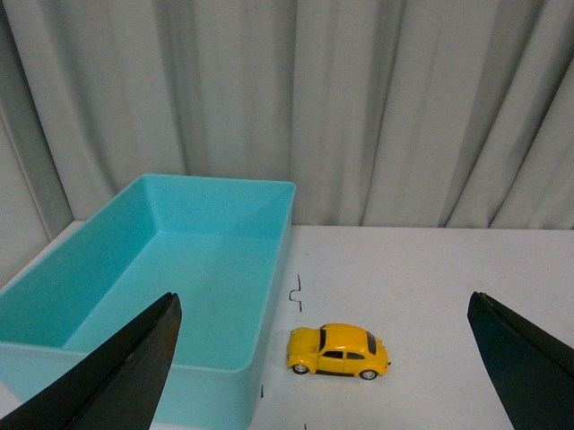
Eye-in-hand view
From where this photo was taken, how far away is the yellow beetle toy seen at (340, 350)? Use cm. 35 centimeters.
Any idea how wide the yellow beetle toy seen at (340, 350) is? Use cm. 5 centimeters.
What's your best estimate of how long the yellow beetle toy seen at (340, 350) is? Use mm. 104 millimeters.
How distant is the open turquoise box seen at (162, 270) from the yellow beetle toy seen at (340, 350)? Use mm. 287 millimeters.
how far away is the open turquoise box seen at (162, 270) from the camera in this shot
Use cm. 51 centimeters.
